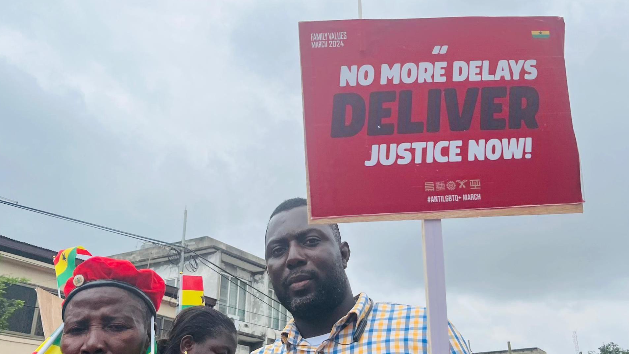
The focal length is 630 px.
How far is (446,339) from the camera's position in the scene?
2.17 meters

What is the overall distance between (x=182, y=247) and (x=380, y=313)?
15493mm

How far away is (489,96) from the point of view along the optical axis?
8.19 feet

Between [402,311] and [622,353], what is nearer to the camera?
[402,311]

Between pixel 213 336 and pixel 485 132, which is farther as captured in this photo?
pixel 213 336

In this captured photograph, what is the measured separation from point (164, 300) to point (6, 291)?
7253mm

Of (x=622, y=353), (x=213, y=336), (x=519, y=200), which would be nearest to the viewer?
(x=519, y=200)

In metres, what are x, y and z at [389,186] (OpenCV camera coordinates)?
(0.29, 0.04, 2.43)

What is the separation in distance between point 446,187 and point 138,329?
1.28 m

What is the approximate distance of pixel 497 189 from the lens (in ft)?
7.91

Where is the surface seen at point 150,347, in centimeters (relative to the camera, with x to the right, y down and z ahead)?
(-61, 64, 239)

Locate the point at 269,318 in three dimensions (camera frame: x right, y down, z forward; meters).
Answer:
(-2.03, 6.43, 28.71)

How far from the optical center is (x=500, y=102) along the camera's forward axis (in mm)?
2490

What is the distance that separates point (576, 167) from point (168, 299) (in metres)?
21.9

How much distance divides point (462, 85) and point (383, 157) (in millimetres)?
440

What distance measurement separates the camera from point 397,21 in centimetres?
260

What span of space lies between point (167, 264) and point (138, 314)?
25.4 meters

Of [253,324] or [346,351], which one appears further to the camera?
[253,324]

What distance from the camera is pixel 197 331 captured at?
12.8ft

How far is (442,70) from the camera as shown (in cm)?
254

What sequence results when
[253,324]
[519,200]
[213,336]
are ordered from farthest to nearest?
[253,324] → [213,336] → [519,200]

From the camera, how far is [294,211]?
2952mm

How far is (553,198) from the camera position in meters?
2.41
